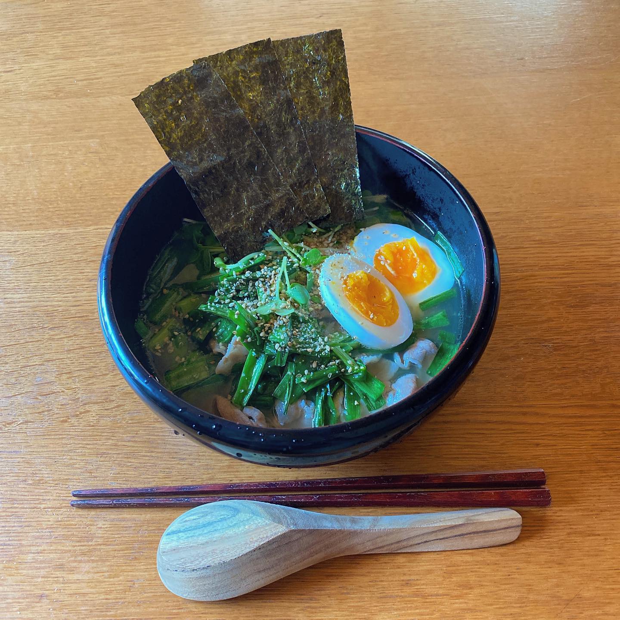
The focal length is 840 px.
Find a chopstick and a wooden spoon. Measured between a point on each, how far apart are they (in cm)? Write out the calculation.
Chopstick: at (350, 498), depth ≈ 39.7 cm
Wooden spoon: at (303, 542), depth ≈ 37.1 cm
Offset in the image plane ≈ 2.6 cm
Depth offset = 39.7 - 37.1 = 2.6 cm
Total distance = √(offset in the image plane² + depth offset²) = √(2.6² + 2.6²) = 3.7 cm
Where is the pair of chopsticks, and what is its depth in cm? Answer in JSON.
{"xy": [324, 491], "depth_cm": 40.2}
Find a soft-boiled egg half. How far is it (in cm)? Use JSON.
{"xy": [405, 261], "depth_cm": 44.6}
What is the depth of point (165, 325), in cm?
42.5
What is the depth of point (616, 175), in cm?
50.3
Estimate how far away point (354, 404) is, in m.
0.404
